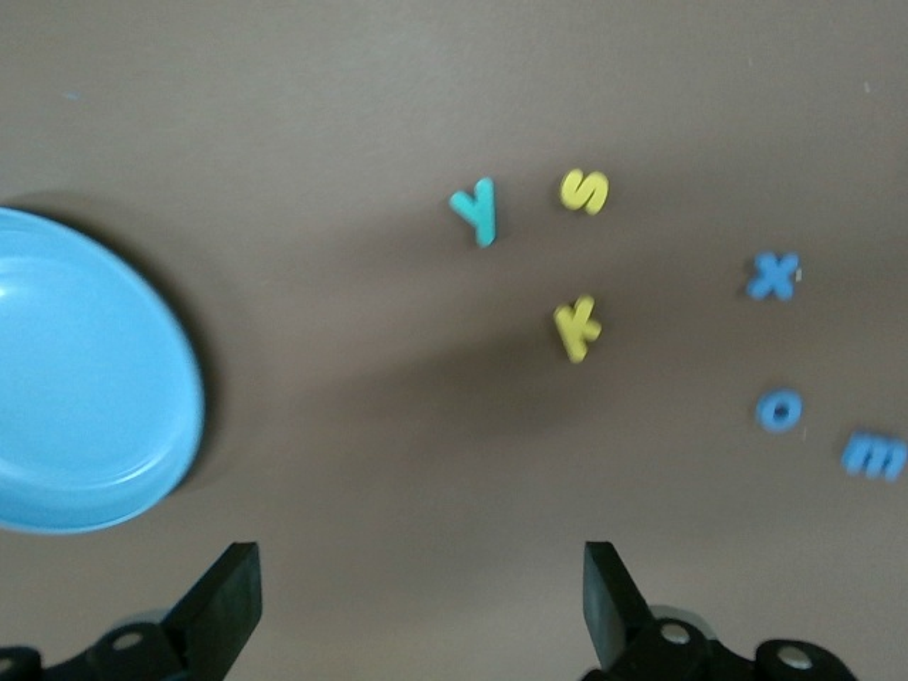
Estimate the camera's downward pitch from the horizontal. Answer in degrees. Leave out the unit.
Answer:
71
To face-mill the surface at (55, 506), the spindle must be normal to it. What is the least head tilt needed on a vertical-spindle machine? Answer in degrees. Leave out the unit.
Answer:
27
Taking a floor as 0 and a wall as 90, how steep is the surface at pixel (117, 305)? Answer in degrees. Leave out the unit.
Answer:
16
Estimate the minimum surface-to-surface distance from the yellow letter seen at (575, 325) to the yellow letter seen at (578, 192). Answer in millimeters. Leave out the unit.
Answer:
47
